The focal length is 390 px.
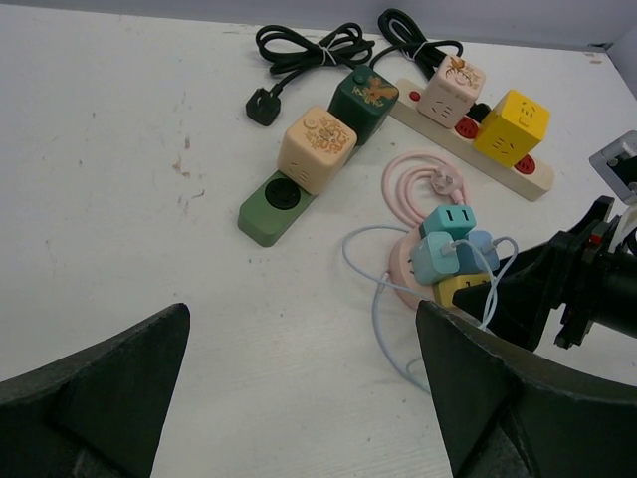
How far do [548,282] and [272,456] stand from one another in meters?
0.261

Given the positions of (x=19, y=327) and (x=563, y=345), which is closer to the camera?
(x=563, y=345)

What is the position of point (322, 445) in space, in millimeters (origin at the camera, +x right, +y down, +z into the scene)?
(-2, 180, 342)

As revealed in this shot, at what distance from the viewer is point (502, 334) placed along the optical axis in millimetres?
323

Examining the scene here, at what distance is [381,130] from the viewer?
51.2 centimetres

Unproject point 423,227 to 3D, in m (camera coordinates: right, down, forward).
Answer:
(0.105, -0.016, 0.413)

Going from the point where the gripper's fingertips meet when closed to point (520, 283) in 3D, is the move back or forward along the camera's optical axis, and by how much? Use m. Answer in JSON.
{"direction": "forward", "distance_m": 0.152}

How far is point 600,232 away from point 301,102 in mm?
365

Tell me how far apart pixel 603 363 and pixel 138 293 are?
0.516 m

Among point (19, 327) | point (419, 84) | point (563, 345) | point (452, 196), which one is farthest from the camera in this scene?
point (419, 84)

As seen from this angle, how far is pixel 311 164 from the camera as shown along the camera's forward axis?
14.55 inches

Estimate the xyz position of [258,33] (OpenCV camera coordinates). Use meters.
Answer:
(-0.085, -0.265, 0.489)

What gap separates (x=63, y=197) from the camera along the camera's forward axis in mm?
373

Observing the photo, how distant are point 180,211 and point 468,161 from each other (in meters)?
0.375

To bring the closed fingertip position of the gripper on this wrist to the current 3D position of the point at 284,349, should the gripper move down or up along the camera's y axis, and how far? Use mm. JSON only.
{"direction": "down", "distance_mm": 77}

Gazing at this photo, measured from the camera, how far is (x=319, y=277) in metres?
0.406

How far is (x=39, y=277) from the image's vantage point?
1.115ft

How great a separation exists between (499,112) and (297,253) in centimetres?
29.6

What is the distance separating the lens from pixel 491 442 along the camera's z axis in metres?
0.086

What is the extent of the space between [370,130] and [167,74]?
0.837 feet

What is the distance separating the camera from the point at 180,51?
1.582ft

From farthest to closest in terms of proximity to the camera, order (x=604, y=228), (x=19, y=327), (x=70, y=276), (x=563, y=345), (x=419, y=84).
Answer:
1. (x=419, y=84)
2. (x=70, y=276)
3. (x=19, y=327)
4. (x=563, y=345)
5. (x=604, y=228)

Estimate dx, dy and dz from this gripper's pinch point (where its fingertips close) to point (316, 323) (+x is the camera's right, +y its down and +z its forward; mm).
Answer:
(-1, 56, 237)

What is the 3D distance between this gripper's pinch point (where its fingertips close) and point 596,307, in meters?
0.237

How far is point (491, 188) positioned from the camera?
20.43 inches

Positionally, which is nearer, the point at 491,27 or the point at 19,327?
the point at 19,327

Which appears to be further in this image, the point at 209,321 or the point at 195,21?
the point at 195,21
